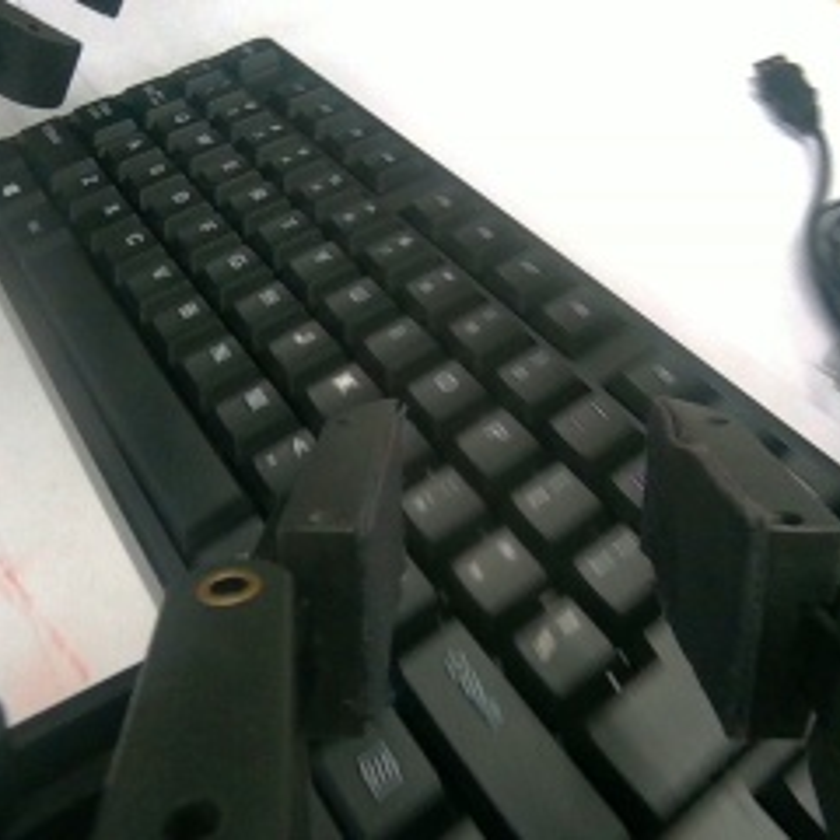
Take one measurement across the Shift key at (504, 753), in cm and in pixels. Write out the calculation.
Real size: about 1.5 cm
Edge pixels: (469, 782), (540, 725)
Apparent size = sqrt((540 - 469)^2 + (782 - 725)^2) = 91 px
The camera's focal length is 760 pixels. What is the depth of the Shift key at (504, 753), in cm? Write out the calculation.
Distance = focal length * real size / apparent size = 760 * 1.5 / 91 = 12.5 cm
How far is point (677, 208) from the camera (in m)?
0.251
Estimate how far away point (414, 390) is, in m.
0.175
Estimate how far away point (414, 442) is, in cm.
16.6
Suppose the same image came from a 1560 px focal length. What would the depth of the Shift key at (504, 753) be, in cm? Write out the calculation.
Distance = focal length * real size / apparent size = 1560 * 1.5 / 91 = 25.7 cm
